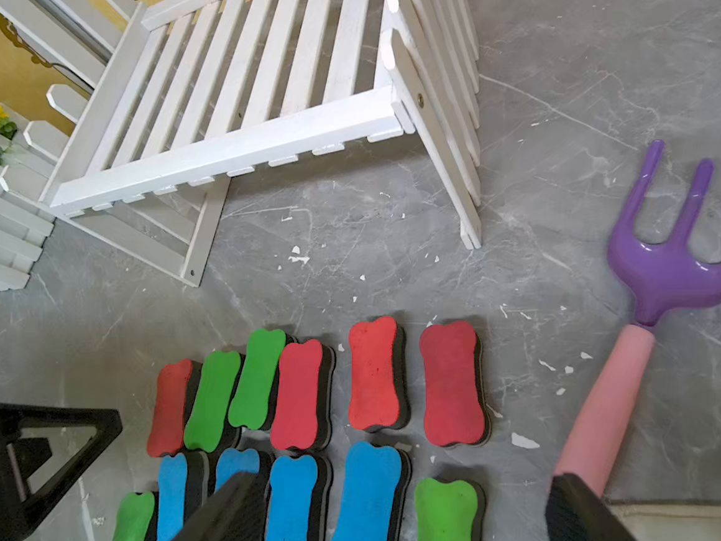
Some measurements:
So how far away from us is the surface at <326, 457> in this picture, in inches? 11.6
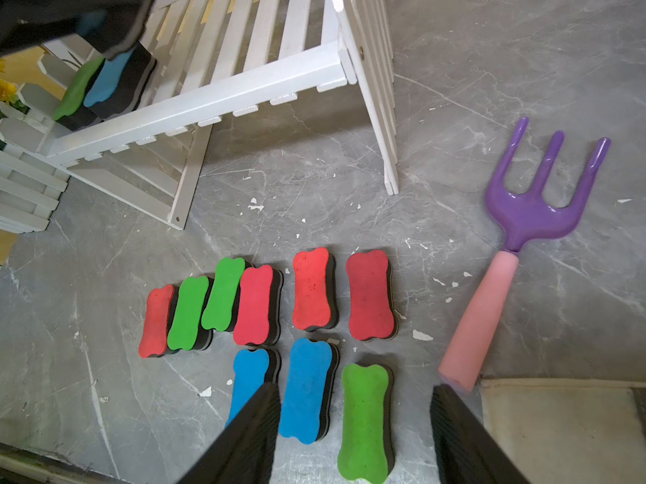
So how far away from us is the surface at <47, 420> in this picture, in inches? 13.8
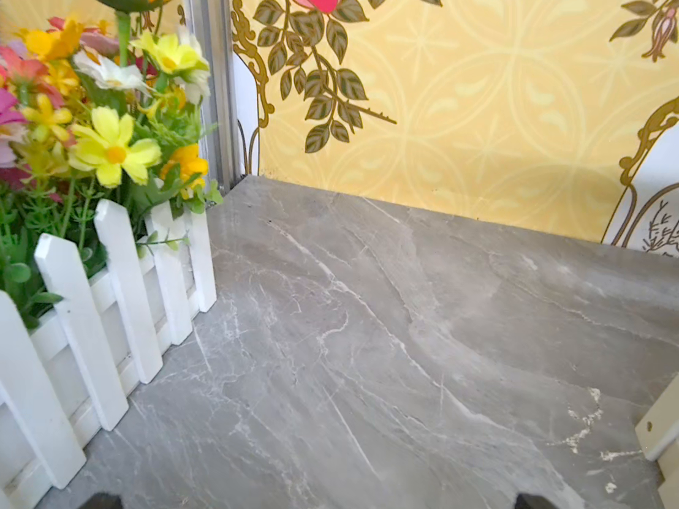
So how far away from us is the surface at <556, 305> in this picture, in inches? 14.5
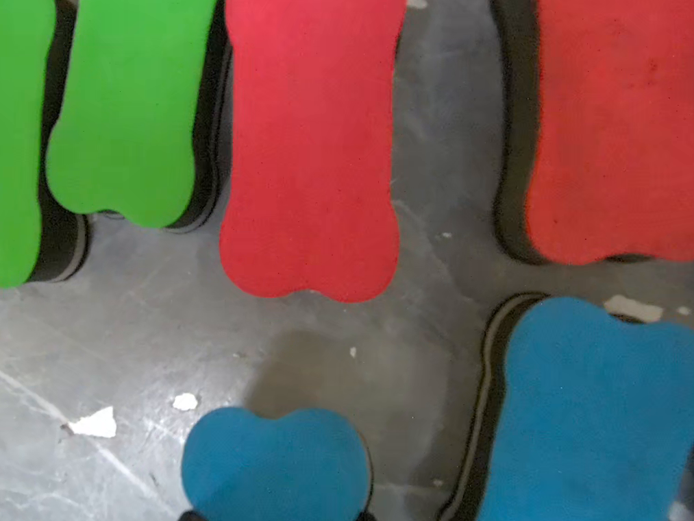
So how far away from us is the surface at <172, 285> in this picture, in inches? 4.7
